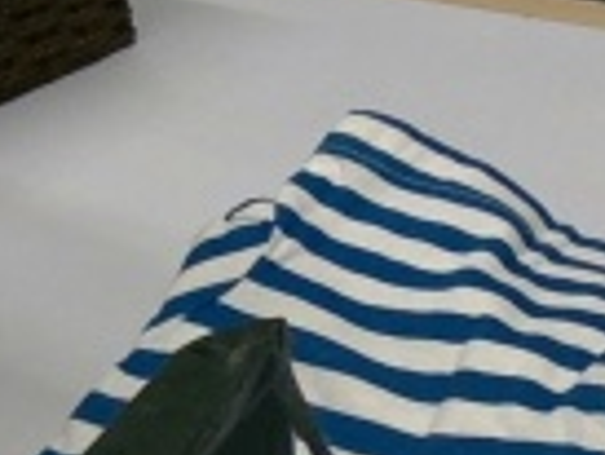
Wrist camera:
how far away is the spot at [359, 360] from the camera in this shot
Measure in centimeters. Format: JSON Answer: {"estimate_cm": 24.4}
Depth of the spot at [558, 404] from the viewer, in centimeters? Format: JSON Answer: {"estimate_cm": 20.7}
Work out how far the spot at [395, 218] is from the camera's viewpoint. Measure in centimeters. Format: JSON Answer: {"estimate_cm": 28.6}
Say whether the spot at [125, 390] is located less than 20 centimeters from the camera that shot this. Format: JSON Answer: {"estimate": false}
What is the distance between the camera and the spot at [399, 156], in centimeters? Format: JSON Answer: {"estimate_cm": 30.2}
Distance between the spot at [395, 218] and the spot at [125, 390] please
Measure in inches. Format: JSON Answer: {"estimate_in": 3.6}
